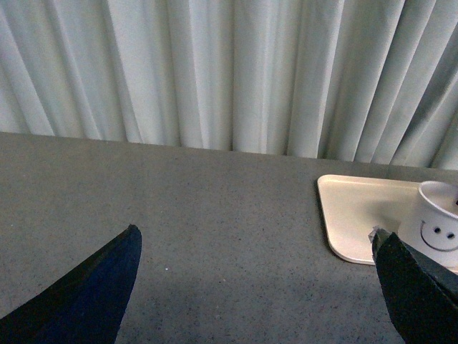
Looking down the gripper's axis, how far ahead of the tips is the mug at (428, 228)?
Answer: Approximately 0.226 m
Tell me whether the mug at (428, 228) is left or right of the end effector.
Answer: Right
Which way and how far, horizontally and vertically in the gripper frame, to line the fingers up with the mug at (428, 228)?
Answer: Right 0.269 m, down 0.191 m
